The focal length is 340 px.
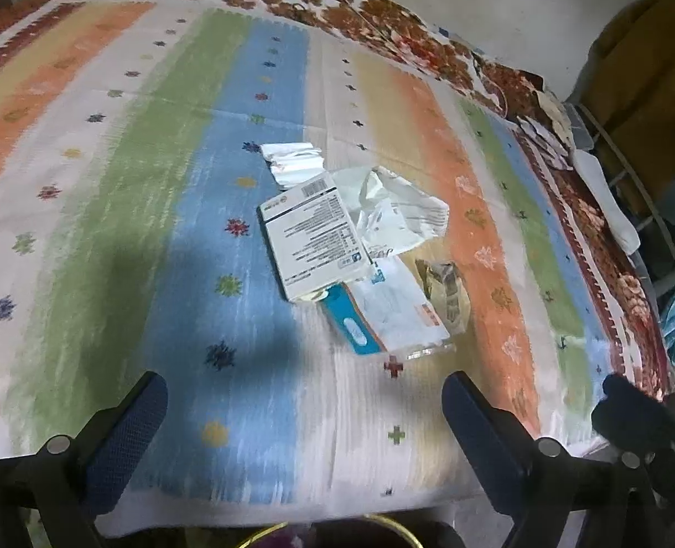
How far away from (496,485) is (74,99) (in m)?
0.504

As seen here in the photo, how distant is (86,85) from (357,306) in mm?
441

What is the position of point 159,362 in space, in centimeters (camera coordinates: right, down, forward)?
(-12.5, 6.3, 21.2)

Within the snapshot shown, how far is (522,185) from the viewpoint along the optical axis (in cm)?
64.8

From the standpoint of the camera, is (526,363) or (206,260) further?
(526,363)

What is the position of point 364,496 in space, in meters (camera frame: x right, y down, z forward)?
(0.026, 0.179, 0.232)

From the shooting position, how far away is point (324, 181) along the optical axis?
28.7 centimetres

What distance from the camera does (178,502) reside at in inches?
6.82

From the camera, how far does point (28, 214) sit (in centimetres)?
20.6

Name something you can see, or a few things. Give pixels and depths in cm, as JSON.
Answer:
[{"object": "bedspread", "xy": [77, 226], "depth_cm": 22.6}]

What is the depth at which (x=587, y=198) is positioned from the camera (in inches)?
32.96

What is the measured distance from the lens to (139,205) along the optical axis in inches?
10.36

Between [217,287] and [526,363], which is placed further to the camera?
[526,363]

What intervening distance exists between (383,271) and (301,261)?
90 millimetres

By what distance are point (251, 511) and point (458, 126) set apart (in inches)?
29.21

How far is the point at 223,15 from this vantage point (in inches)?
20.76

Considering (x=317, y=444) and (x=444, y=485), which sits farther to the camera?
(x=444, y=485)

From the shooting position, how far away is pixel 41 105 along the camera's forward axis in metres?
0.260
